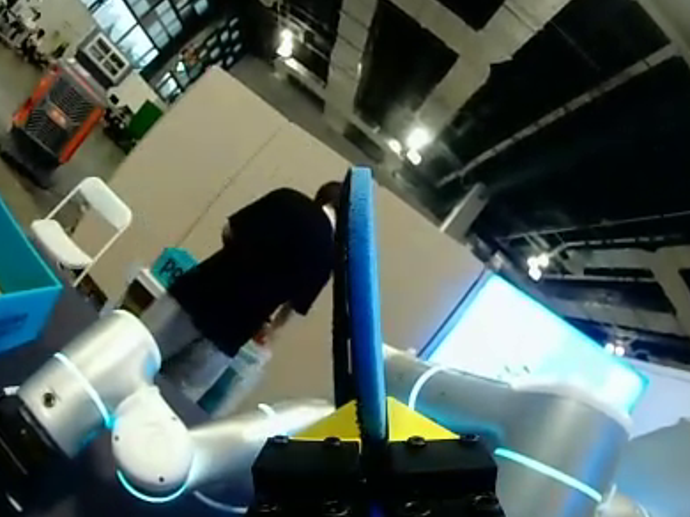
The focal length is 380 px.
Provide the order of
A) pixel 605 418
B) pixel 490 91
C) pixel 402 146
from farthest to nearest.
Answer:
pixel 402 146
pixel 490 91
pixel 605 418

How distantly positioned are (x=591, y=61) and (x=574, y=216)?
341.1 centimetres

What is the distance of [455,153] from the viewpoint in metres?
7.739

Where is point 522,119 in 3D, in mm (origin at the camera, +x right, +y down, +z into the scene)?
(3147, -2511, 5838)

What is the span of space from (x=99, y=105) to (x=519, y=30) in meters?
5.602

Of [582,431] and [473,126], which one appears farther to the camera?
[473,126]

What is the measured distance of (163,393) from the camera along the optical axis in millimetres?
803

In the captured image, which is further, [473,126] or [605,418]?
[473,126]

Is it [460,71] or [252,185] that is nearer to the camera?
[252,185]

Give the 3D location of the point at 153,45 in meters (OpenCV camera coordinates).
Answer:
(-4.606, -4.919, 6.881)

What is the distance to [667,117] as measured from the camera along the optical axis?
366.1 cm

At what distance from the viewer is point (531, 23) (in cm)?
423.5

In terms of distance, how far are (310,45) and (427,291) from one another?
8.057m

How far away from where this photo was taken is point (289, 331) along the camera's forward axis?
203.7 cm

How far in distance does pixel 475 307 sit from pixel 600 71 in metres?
4.884

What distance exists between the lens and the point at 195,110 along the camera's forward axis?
2253mm

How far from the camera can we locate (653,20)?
2.820 meters

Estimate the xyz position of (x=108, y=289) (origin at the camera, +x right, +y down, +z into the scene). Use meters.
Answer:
(-1.529, 0.198, 2.063)

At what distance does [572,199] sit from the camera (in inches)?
247.21

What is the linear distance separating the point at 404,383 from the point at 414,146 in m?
8.518

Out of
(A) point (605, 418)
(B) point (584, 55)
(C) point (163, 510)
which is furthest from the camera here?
(B) point (584, 55)

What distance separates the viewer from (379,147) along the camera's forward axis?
353.78 inches

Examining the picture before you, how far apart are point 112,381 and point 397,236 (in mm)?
1893
